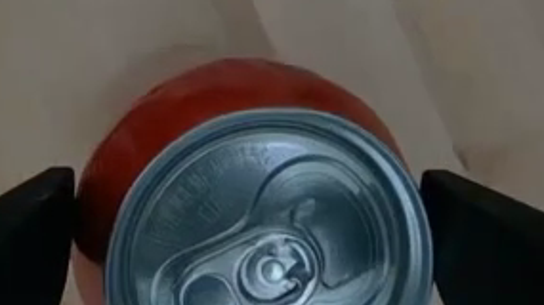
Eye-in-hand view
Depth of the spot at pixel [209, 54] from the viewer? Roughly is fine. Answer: Approximately 22 cm.
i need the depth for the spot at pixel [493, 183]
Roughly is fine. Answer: Approximately 24 cm.
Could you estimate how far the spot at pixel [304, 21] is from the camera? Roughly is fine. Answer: Approximately 22 cm.
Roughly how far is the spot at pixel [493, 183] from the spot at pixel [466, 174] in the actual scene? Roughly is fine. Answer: Approximately 1 cm.
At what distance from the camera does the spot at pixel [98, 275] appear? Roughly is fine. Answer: Approximately 10 cm.
